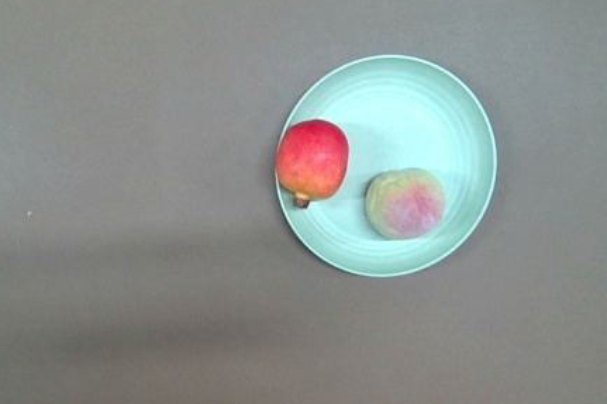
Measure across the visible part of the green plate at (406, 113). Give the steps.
Physical span ≈ 22.8 cm
Edges: (374, 276), (401, 56)
Span in the image = √((401 − 374)² + (276 − 56)²) = 222 px
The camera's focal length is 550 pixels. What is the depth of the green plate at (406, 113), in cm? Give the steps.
Depth = focal length × physical span / span in the image = 550 × 22.8 / 222 = 56.5 cm
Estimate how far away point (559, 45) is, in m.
0.543
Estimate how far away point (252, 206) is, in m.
0.606
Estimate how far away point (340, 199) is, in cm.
59.2
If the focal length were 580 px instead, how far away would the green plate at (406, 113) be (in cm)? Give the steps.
Depth = focal length × physical span / span in the image = 580 × 22.8 / 222 = 59.6 cm
